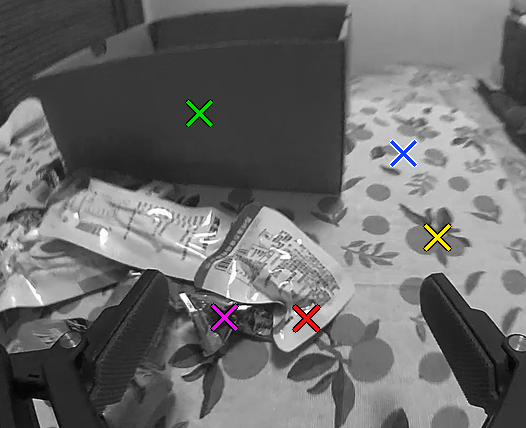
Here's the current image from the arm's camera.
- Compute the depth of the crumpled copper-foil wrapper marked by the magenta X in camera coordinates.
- 16.4 centimeters
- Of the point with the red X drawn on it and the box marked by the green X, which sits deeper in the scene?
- the box marked by the green X
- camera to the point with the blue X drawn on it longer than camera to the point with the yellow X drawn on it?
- yes
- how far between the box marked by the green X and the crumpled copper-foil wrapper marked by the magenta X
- 14.7 centimeters
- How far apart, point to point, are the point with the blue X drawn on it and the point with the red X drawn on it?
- 20.1 centimeters
